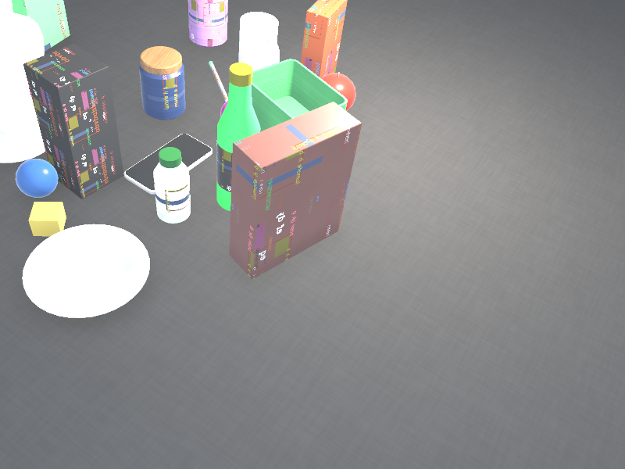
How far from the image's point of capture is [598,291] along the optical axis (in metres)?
0.909

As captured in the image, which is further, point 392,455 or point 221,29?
point 221,29

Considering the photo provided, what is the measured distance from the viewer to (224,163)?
0.866 meters

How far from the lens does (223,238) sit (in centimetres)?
89.1

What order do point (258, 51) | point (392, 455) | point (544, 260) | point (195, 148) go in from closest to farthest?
point (392, 455) < point (544, 260) < point (195, 148) < point (258, 51)

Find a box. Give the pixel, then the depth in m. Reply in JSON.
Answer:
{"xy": [323, 36], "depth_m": 1.064}

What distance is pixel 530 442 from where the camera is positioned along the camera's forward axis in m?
0.731

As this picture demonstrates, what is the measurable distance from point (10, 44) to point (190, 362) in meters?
0.497

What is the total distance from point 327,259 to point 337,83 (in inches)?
14.25

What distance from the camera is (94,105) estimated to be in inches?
32.65

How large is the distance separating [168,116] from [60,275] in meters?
0.363

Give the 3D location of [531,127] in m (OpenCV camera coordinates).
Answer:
(0.424, -0.206, 1.179)

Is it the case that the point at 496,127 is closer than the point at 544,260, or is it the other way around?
the point at 544,260

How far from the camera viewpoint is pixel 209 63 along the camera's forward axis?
118.3 cm

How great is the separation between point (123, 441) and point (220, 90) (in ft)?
2.218

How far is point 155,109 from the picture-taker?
1.036m

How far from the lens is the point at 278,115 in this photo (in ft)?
3.291

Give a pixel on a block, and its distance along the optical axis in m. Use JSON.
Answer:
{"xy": [47, 218], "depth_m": 0.834}

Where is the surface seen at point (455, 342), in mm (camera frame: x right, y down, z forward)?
(192, 145, 815)

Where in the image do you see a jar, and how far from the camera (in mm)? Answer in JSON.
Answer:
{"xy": [162, 83], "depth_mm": 999}
